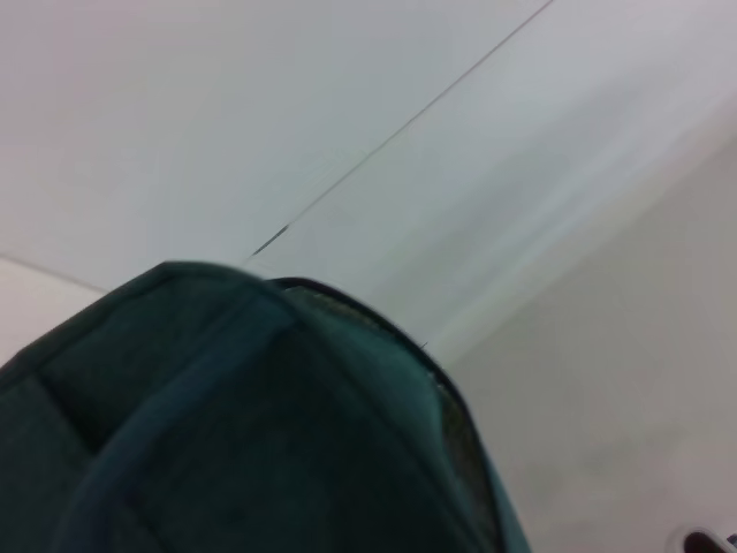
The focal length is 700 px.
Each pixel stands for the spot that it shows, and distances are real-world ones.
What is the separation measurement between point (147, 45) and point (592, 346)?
151.0 cm

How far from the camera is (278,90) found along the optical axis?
1.766ft

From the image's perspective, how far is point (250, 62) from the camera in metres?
0.496

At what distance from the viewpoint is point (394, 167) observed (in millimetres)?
748

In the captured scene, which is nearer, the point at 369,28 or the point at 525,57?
the point at 369,28

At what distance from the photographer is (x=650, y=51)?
0.918m

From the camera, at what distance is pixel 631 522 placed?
1698mm

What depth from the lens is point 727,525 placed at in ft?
5.479

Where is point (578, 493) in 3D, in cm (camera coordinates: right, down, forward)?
(52.8, 51.9, 171.8)

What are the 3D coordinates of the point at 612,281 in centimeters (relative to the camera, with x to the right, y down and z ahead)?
(61.8, 0.4, 173.9)

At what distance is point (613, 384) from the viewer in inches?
67.94

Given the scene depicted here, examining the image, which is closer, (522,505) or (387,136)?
(387,136)

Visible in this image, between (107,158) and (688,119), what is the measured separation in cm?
112.6

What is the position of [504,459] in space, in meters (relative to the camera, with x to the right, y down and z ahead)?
(0.355, 0.443, 1.742)

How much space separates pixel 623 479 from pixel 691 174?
0.759 m

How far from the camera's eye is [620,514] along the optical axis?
1702 millimetres

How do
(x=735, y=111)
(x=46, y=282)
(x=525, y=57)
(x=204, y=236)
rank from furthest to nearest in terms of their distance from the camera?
(x=735, y=111) → (x=525, y=57) → (x=204, y=236) → (x=46, y=282)

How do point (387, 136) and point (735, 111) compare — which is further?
point (735, 111)

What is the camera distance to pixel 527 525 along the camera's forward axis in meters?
1.729

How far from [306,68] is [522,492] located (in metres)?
1.443

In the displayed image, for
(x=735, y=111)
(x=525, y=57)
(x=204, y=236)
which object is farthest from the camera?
(x=735, y=111)

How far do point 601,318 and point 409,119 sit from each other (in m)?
1.206

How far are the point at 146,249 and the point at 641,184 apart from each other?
3.901ft
